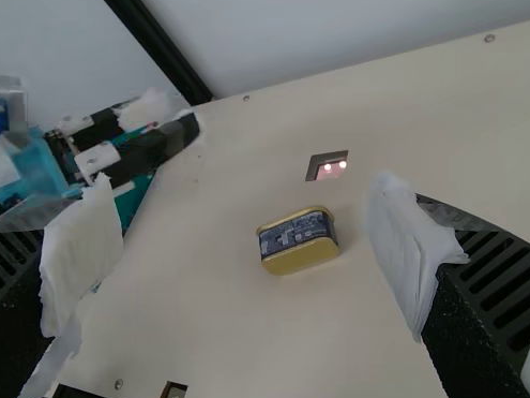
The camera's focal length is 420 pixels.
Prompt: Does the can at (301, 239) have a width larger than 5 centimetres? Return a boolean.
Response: True

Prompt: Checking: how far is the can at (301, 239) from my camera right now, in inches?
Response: 20.1 inches

